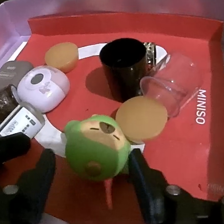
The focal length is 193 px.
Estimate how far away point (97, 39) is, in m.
0.225
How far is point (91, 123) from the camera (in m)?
0.117
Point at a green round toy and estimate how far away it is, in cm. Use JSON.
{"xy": [95, 150], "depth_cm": 10.4}
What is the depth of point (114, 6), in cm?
19.7
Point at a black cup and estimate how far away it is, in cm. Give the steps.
Location: (123, 72)
Edge pixels: (106, 74), (146, 61)
Apparent size = √((146 − 106)² + (74 − 61)²) = 42 px
Physical size ≈ 3.1 cm
Depth = focal length × physical size / apparent size = 193 × 3.1 / 42 = 14.2 cm
